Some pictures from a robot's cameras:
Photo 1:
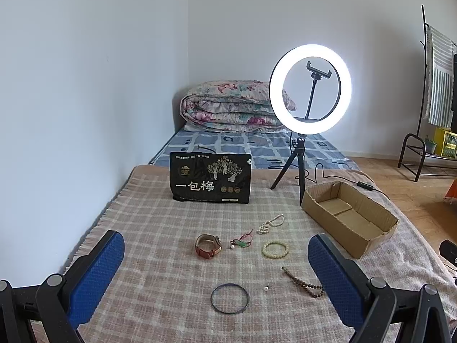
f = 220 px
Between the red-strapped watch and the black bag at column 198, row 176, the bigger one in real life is the black bag.
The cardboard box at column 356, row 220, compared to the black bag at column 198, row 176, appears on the right side in the image.
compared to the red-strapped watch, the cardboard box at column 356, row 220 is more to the right in this shot.
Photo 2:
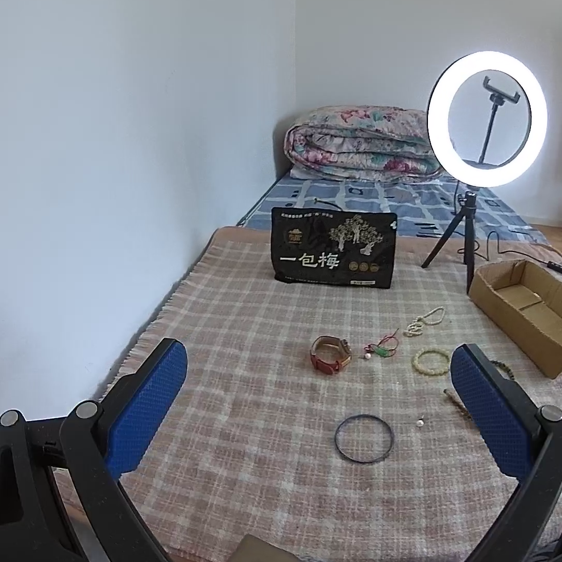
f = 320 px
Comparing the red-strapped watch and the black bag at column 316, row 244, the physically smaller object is the red-strapped watch.
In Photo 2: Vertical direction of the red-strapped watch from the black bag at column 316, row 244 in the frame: down
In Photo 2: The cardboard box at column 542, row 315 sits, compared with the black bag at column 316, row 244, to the right in the photo.
